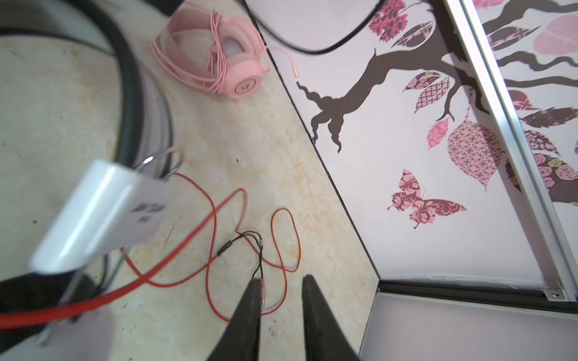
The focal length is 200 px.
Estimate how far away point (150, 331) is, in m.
0.275
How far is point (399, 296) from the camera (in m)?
0.689
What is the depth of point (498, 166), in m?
0.465
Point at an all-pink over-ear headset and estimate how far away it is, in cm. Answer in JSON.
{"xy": [233, 74], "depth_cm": 40.7}
